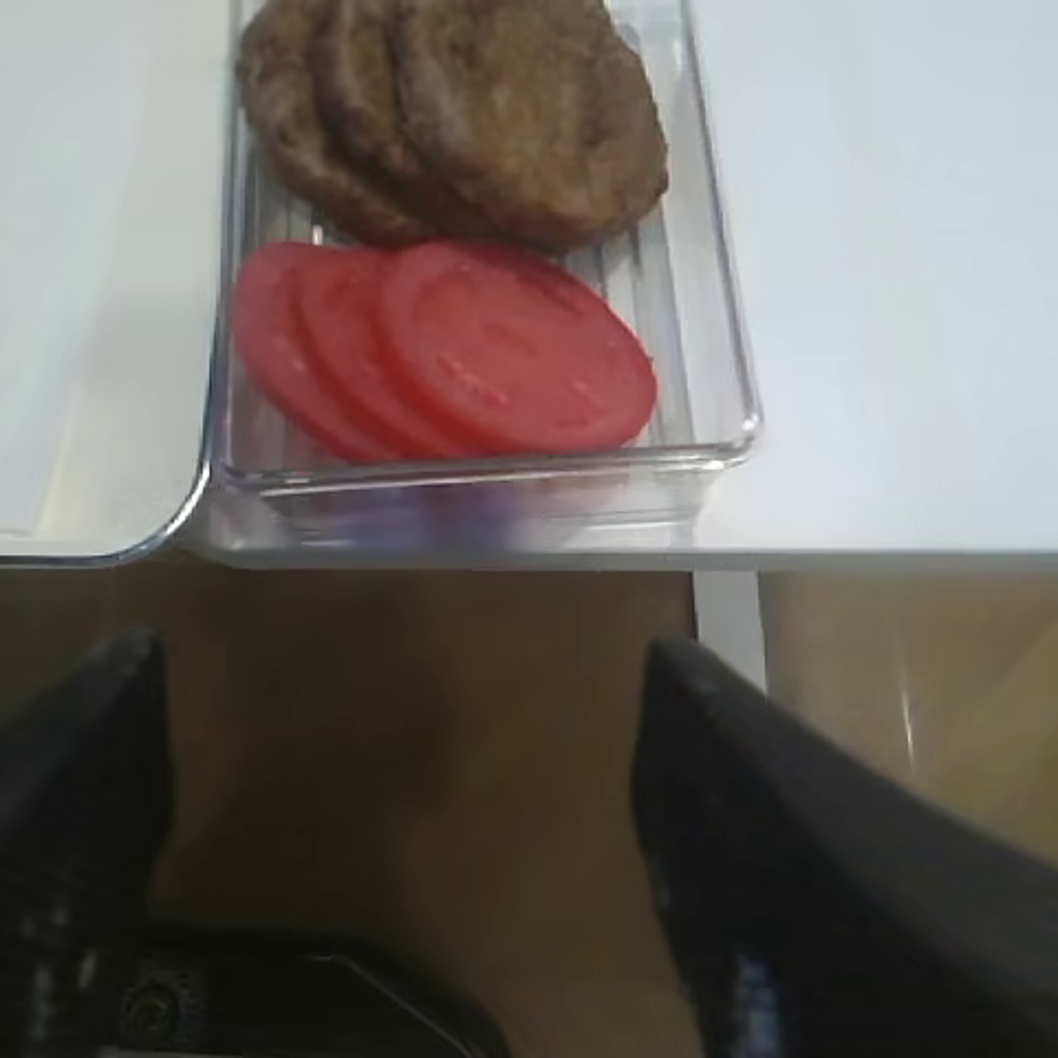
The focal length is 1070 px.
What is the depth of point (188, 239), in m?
0.347
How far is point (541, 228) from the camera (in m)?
0.293
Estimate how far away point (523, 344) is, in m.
0.291
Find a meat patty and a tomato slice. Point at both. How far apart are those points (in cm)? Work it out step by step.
Meat patty: at (525, 93), depth ≈ 30.0 cm
Tomato slice: at (501, 342), depth ≈ 28.8 cm
Offset across the image ≈ 7.1 cm
Depth offset = 30.0 - 28.8 = 1.2 cm
Distance = √(offset across the image² + depth offset²) = √(7.1² + 1.2²) = 7.2 cm
